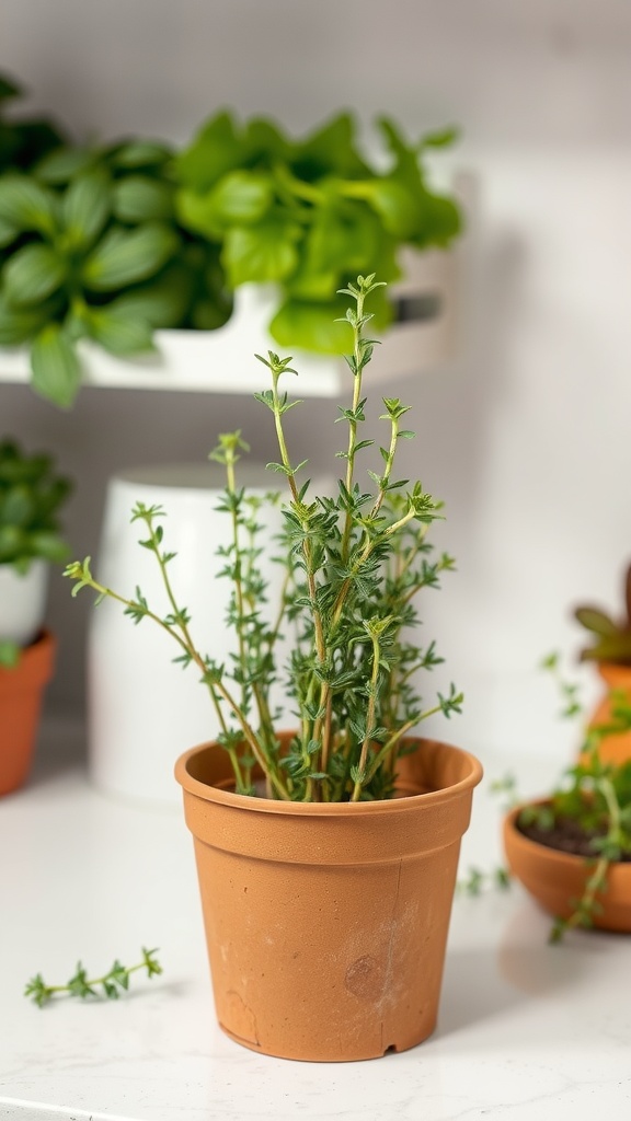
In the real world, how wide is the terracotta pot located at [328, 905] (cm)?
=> 11.6 cm
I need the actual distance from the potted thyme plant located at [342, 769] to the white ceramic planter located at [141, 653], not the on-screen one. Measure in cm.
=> It comes to 27.3 cm.
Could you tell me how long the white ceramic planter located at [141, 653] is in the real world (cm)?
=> 15.8 cm.
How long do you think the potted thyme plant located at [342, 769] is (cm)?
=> It measures roughly 26.2 cm.
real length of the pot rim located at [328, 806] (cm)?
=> 9.8 cm or so.
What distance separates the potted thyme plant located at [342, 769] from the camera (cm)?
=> Close to 72.5 cm.
